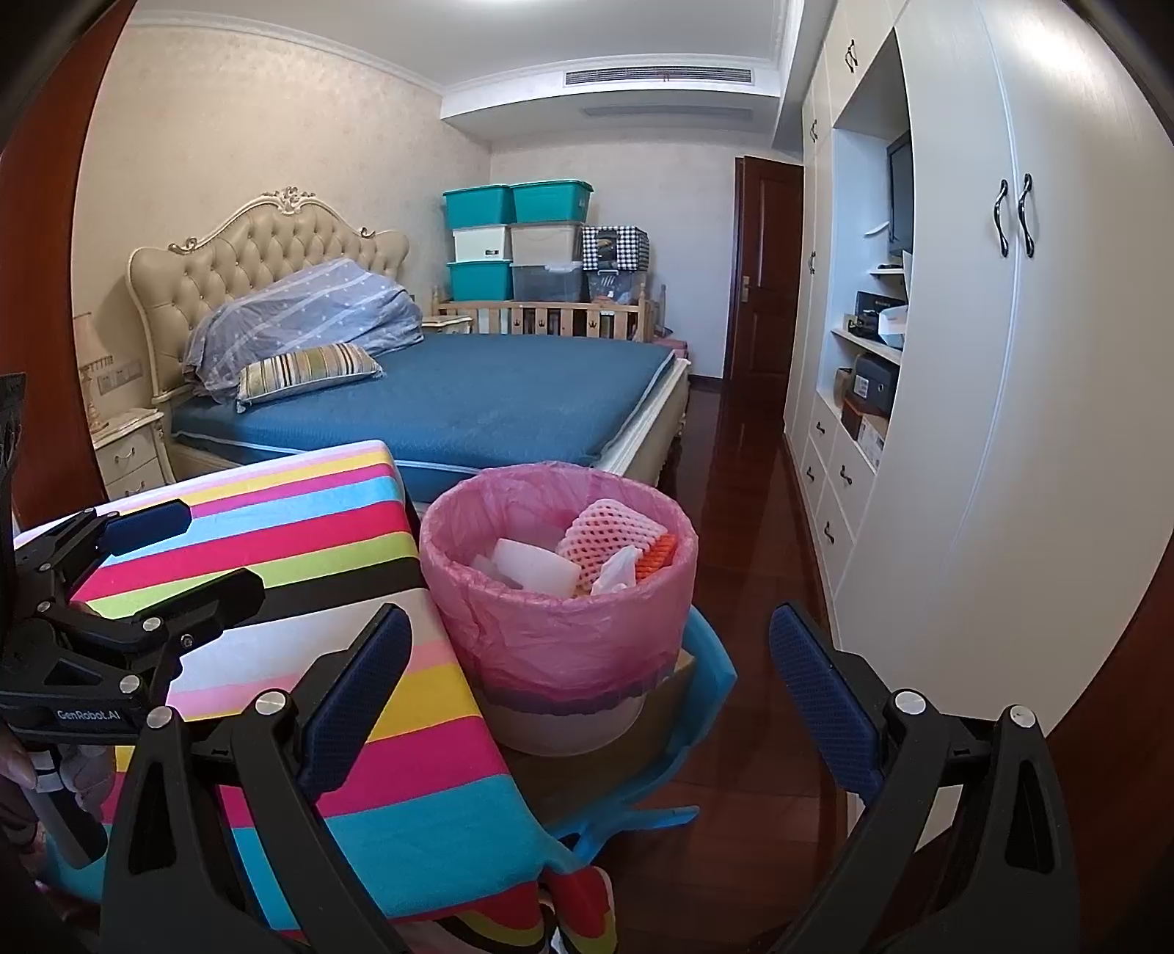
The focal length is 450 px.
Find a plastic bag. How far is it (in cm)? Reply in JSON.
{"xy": [532, 650], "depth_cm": 28.9}
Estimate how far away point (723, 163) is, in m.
3.16
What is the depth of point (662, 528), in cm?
41.5
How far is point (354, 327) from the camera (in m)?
1.89
